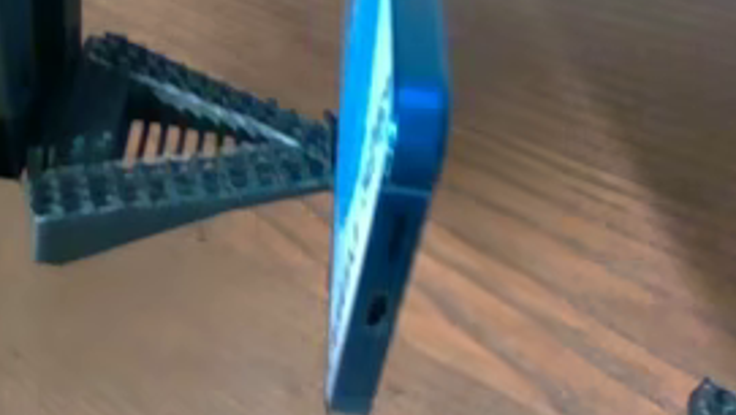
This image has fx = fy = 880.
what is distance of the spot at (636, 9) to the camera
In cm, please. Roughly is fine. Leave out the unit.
37
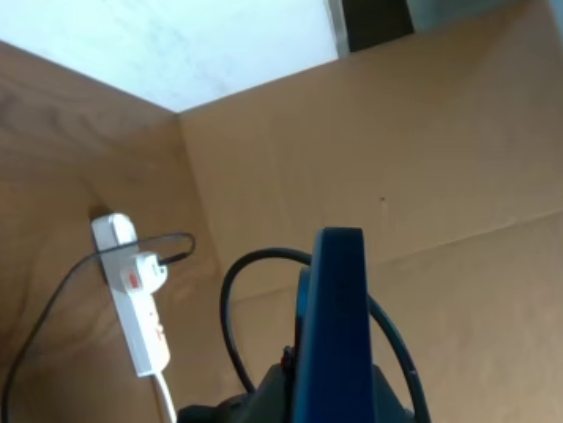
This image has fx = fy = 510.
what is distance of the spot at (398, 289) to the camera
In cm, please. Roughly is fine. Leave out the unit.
99
